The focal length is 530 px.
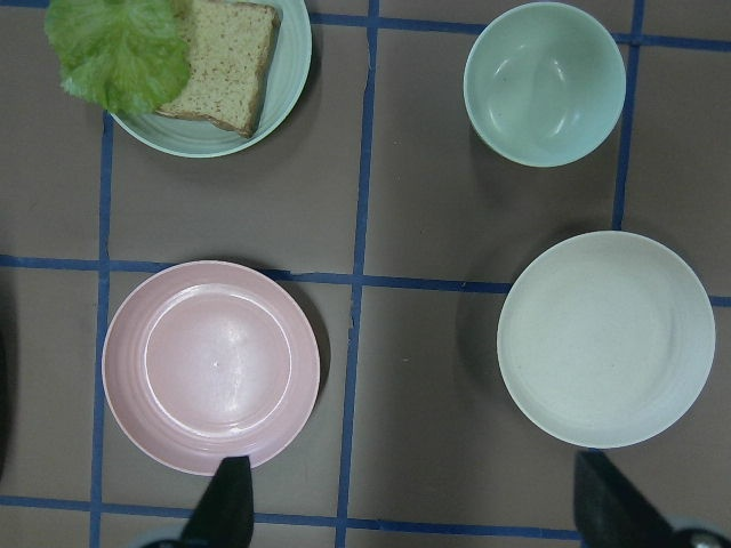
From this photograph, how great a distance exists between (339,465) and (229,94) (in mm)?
362

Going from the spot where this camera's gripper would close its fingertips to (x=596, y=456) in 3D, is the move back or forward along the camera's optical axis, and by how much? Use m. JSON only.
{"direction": "back", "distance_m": 0.019}

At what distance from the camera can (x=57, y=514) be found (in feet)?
1.704

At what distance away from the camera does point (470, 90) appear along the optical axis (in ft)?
1.482

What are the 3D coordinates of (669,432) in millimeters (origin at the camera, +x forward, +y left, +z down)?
(514, -293, 152)

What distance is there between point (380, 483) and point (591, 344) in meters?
0.242

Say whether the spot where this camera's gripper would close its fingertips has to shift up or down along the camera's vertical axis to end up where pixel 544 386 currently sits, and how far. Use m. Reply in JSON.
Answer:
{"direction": "down", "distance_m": 0.047}

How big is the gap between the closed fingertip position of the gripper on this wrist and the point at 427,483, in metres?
0.389

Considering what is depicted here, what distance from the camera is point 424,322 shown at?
1.667 feet

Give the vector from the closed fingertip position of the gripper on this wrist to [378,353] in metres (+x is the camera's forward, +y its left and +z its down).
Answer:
(0.350, 0.003, 0.017)

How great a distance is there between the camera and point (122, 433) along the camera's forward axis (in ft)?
1.694

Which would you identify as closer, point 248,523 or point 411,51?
point 248,523

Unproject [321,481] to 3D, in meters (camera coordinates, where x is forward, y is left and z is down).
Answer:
(0.518, 0.046, 0.201)

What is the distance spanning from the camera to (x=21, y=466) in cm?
51.6

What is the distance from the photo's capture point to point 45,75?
492mm

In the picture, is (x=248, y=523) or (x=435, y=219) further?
(x=435, y=219)

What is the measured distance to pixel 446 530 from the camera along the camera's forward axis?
0.521 metres

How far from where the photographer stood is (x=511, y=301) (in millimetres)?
480

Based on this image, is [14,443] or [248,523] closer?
[248,523]

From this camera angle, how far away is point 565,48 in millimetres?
468

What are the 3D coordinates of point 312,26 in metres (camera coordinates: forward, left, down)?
(0.491, 0.052, -0.231)

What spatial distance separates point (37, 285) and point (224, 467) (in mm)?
463

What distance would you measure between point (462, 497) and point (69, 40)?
21.32 inches

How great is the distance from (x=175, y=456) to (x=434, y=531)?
26.2 centimetres

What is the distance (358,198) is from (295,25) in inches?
6.43
